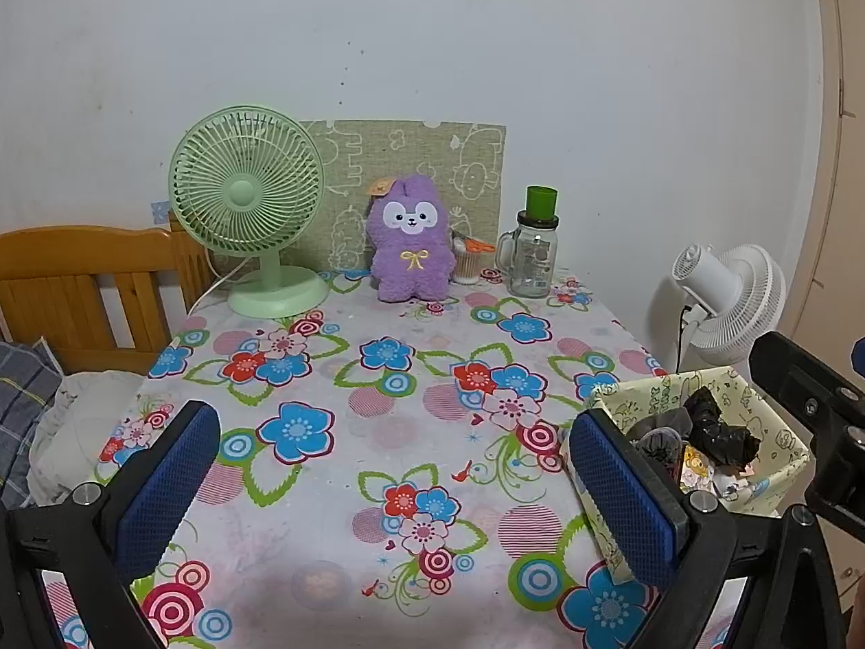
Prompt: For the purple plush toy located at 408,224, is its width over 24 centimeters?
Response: No.

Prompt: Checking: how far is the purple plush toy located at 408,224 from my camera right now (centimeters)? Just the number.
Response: 69.3

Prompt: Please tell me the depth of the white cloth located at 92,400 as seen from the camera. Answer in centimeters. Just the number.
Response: 53.8

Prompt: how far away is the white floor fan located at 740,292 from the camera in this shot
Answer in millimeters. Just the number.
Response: 680

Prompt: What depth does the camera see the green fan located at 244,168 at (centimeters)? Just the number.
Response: 50.8

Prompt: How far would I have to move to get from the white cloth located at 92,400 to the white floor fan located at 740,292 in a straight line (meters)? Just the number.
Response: 1.250

